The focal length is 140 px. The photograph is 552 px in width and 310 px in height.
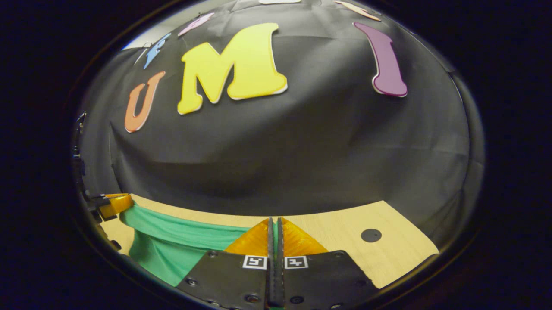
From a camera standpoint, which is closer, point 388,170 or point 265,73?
point 265,73

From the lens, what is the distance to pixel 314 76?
0.252 meters

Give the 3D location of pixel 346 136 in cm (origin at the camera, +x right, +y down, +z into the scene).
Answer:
(16.4, -6.0, 29.7)

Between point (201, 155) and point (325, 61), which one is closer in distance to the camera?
point (325, 61)

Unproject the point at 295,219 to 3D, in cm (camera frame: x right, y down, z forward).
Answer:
(5.0, 18.8, 34.1)

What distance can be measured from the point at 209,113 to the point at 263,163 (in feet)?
0.677

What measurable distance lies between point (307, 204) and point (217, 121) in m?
0.352

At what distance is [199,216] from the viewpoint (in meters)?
0.347

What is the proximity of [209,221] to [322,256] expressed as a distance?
37.9cm

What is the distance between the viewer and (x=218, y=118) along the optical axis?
0.313 m

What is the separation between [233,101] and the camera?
0.300 m

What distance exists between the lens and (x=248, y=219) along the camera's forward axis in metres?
0.350

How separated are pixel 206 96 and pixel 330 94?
0.314m

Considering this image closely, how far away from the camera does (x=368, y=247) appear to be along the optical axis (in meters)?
0.186

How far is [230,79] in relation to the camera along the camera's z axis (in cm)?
28.5

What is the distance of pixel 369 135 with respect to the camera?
0.934ft

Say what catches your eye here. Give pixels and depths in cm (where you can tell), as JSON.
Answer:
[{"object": "shirt", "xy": [172, 245]}, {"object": "table", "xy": [345, 228], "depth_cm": 27.4}]
